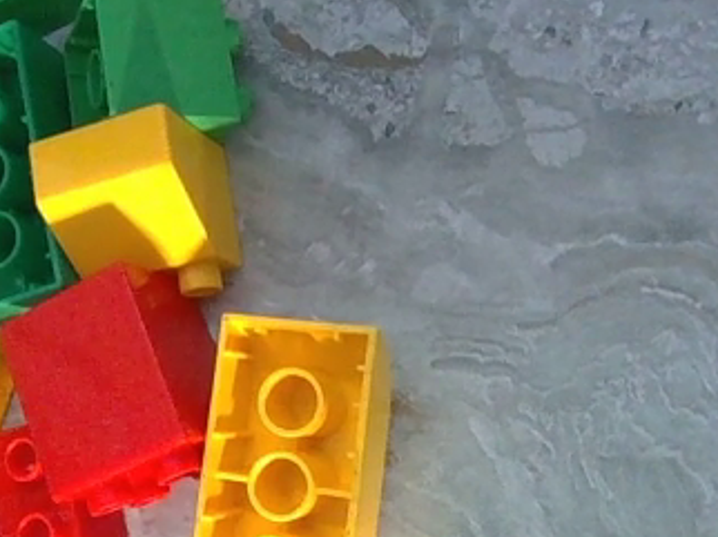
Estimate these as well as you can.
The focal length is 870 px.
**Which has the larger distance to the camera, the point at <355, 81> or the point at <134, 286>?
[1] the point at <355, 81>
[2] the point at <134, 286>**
1

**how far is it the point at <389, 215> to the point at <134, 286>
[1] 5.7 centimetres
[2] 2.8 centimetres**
1

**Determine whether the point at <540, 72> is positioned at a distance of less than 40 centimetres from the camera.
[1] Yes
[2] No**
1

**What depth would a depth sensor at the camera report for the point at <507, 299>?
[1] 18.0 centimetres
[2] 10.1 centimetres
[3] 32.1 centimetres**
1

